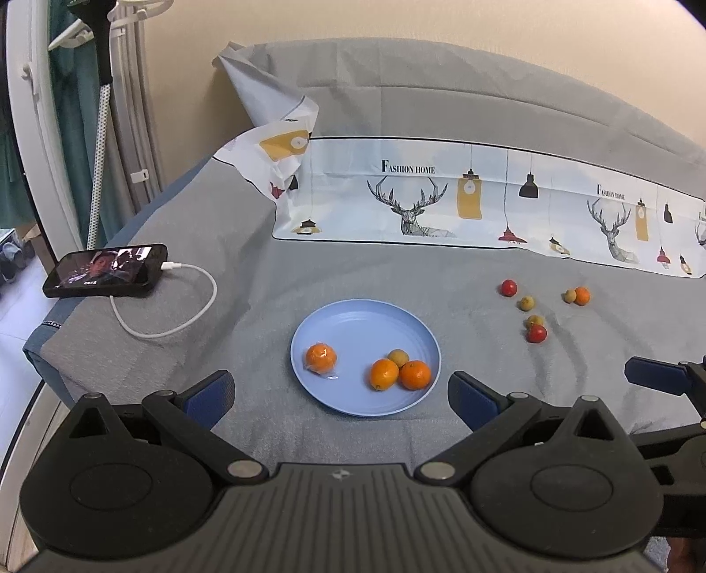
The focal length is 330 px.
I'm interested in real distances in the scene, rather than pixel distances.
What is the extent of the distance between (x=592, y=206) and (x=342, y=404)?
0.843m

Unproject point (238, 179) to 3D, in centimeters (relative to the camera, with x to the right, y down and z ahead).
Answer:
(-18.9, -20.6, 54.0)

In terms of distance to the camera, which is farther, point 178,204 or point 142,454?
point 178,204

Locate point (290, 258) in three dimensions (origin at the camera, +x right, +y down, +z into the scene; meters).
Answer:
(-0.103, -0.069, 0.615)

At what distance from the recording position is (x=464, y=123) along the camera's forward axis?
654 millimetres

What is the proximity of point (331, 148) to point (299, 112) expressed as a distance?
0.114m

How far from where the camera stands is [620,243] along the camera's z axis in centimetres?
69.3

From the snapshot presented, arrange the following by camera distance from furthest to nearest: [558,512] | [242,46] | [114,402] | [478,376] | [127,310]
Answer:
[242,46], [478,376], [127,310], [114,402], [558,512]

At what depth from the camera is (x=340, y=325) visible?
481mm

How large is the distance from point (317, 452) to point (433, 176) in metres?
0.645

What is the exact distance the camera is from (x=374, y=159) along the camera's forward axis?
2.338ft

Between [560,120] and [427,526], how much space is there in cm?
91.8

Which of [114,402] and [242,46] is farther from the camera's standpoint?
[242,46]

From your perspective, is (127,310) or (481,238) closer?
(127,310)

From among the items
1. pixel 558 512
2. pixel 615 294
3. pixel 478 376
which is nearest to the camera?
pixel 558 512

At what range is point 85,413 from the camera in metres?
0.069

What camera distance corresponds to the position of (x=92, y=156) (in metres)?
0.589

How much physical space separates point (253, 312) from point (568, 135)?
84.9 centimetres

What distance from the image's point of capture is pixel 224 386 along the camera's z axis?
12.6 centimetres

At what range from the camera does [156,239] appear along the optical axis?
1.164 ft

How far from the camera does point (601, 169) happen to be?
2.124 feet

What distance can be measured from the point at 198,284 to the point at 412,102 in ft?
1.993

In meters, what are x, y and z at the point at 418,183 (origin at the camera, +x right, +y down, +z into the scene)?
(0.177, -0.263, 0.733)
